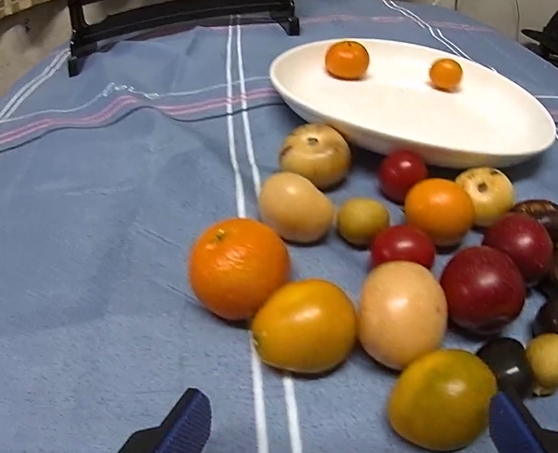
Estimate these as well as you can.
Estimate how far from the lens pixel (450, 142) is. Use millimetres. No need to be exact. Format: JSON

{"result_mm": 283}

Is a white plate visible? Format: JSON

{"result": true}

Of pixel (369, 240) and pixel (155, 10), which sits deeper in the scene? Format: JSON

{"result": "pixel (155, 10)"}

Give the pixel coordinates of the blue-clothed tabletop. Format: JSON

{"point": [33, 263]}

